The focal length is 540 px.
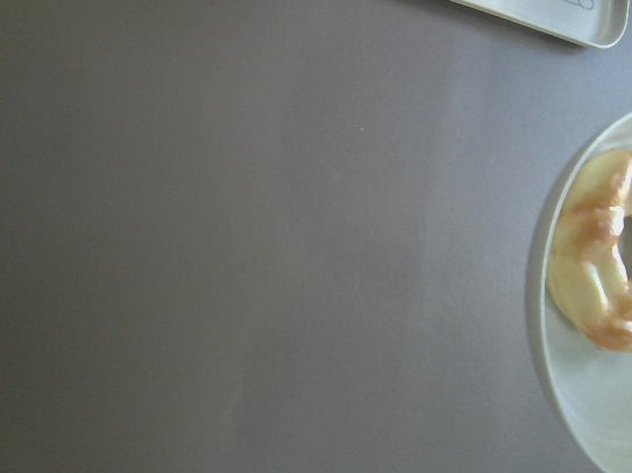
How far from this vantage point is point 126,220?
31.5 cm

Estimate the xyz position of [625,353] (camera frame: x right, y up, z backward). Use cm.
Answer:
(15.9, -6.0, -27.8)

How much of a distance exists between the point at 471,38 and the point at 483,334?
0.751 feet

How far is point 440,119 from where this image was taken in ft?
1.317

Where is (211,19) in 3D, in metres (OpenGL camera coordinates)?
(-0.064, 0.133, -0.329)

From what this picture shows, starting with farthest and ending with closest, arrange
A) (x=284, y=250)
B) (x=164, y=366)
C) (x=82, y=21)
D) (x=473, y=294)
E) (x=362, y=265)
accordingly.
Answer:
(x=473, y=294) > (x=362, y=265) > (x=284, y=250) > (x=164, y=366) > (x=82, y=21)

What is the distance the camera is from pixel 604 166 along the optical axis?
25.0 centimetres

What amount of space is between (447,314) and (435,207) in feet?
0.270

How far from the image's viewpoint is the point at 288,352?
0.361 meters

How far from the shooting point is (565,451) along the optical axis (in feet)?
1.549

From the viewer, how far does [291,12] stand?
0.350 meters

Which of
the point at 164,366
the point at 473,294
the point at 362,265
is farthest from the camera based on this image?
the point at 473,294

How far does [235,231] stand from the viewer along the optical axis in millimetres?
342

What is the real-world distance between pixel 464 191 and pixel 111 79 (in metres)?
0.260

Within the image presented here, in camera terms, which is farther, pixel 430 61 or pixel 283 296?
pixel 430 61

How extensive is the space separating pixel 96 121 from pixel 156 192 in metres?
0.052

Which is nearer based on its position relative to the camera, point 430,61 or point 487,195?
point 430,61

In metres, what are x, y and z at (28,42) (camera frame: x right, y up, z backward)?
(-0.155, 0.105, -0.290)

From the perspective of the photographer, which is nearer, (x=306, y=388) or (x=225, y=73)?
(x=225, y=73)

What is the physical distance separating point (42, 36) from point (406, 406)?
337mm

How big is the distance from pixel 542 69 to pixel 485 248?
6.14 inches

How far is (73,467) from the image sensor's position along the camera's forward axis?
31.0 centimetres

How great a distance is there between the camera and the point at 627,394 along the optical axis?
10.84 inches
